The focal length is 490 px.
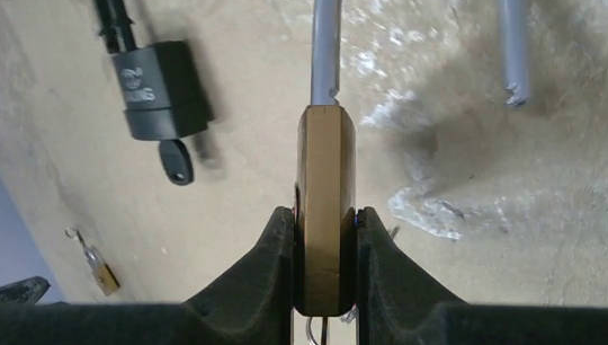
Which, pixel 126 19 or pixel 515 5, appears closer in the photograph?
pixel 515 5

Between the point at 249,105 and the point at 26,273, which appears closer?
the point at 249,105

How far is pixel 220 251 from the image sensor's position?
328mm

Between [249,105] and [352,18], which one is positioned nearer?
[352,18]

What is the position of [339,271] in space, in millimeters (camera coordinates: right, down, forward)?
(9, 23, 117)

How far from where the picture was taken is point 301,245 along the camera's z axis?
117 millimetres

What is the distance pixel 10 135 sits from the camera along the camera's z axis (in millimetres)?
601

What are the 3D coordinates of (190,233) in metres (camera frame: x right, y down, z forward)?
(-0.079, 0.043, 0.350)

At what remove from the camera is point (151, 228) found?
0.40m

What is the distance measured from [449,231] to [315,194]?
0.278 ft

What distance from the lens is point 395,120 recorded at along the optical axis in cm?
18.0

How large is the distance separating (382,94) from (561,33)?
0.07 m

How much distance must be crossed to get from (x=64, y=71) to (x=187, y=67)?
192 mm

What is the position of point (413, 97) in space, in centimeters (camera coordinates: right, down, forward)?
(3.9, -2.6, 17.0)

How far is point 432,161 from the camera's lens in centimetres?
17.5

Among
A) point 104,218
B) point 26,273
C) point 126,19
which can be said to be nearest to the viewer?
point 126,19

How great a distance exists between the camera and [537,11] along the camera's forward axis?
0.13 meters

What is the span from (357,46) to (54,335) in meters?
0.16

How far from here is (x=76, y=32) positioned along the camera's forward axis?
34.7cm

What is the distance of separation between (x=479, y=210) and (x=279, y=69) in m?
0.10

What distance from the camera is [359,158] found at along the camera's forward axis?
20.1 centimetres

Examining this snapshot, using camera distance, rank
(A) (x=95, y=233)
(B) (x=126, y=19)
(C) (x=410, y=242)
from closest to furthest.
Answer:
(C) (x=410, y=242) < (B) (x=126, y=19) < (A) (x=95, y=233)

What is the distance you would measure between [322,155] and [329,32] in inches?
1.47
